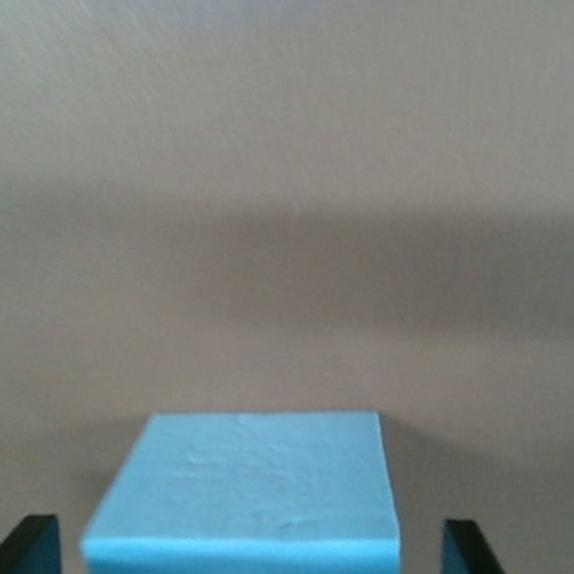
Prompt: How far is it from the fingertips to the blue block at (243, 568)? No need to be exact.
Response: 4cm.

